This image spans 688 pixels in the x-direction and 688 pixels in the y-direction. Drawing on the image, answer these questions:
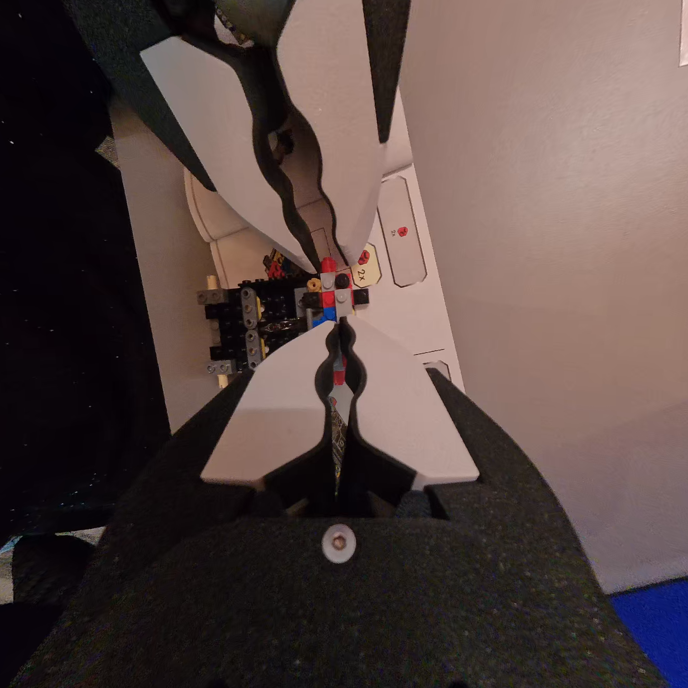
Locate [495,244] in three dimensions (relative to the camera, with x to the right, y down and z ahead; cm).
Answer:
(7.3, -4.8, 13.9)

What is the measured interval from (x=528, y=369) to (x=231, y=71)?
6.42 inches

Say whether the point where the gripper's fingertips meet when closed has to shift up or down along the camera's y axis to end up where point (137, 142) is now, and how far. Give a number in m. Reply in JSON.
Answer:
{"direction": "up", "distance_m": 0.124}

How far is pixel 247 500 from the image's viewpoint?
0.06 m

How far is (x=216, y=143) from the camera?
100 mm

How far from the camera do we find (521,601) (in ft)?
0.14

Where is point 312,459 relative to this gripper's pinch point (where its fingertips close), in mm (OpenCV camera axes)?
(-6, 37, -75)

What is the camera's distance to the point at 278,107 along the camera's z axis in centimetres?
12.0

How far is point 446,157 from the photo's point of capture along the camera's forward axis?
0.463ft

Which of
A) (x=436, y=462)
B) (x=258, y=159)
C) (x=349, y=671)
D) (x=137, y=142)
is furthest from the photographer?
(x=137, y=142)

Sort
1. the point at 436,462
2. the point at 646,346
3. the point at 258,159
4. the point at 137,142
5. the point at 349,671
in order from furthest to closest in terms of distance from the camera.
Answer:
the point at 137,142
the point at 646,346
the point at 258,159
the point at 436,462
the point at 349,671

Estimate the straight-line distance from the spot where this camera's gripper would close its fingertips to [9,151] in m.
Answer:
0.26

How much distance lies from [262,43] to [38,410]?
257 millimetres

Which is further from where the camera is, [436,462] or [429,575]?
[436,462]

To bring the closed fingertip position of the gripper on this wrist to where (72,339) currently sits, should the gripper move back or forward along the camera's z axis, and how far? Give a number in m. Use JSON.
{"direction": "forward", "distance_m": 0.069}

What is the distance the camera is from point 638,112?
0.12 meters

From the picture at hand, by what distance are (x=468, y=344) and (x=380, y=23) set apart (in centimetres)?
12.2

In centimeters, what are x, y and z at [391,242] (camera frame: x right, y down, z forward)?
(2.5, -5.3, 15.1)

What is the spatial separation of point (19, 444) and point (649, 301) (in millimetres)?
367

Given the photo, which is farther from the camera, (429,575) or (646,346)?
(646,346)

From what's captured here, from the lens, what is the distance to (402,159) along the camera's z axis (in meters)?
0.14

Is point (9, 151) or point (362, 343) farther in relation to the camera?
point (9, 151)

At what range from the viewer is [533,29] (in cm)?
12.7

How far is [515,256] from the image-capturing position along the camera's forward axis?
0.448 feet

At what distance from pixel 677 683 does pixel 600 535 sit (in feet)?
0.15

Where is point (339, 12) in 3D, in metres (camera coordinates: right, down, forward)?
(-0.001, -0.088, 0.077)

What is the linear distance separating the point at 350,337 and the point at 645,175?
0.462ft
